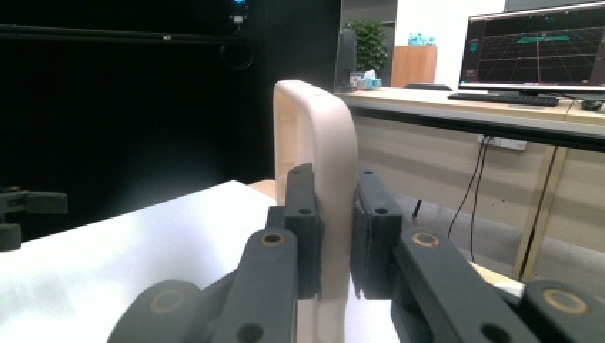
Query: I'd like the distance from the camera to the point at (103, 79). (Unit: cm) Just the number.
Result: 118.3
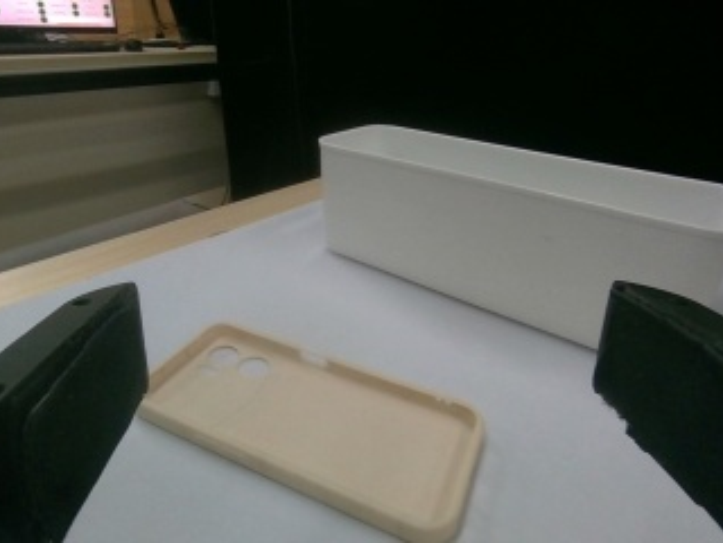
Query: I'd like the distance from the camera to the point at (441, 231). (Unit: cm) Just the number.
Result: 34.2
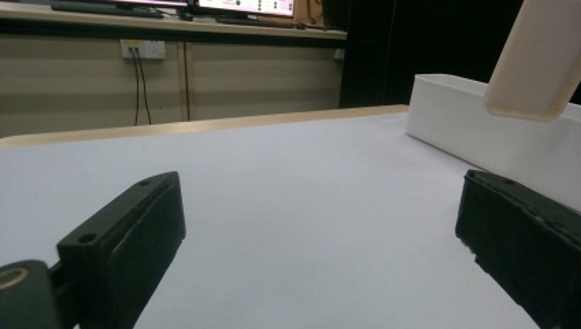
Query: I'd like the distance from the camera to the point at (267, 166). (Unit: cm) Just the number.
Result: 35.1
